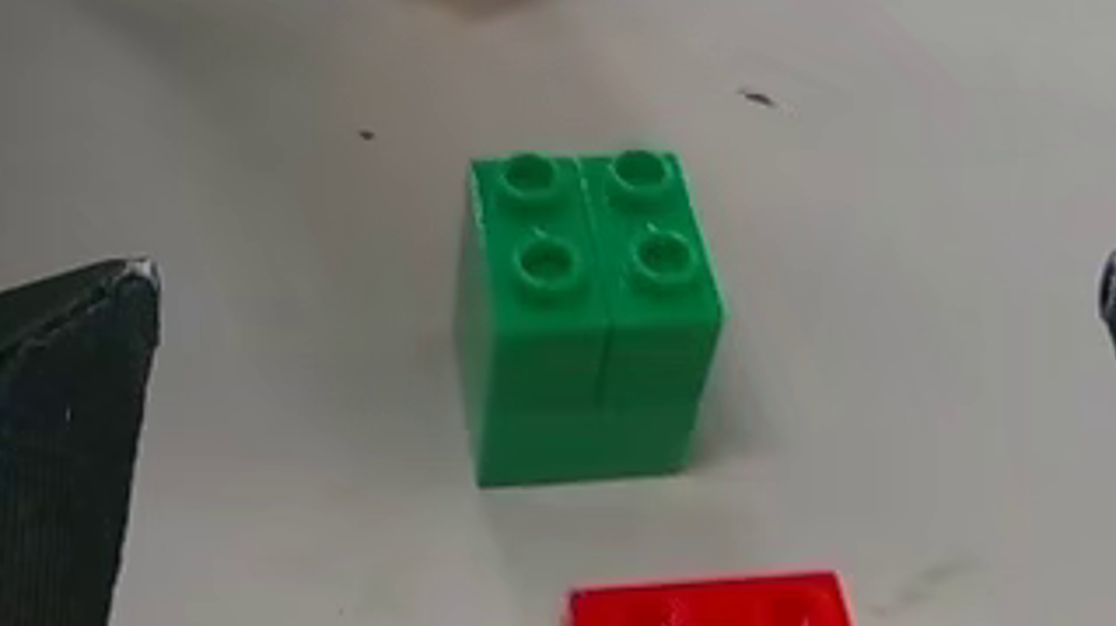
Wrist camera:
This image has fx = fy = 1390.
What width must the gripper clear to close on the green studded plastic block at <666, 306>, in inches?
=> I'd put it at 0.6 in.
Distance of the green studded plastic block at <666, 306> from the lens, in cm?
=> Close to 18.2 cm.
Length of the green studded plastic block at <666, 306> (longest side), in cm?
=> About 3.6 cm.
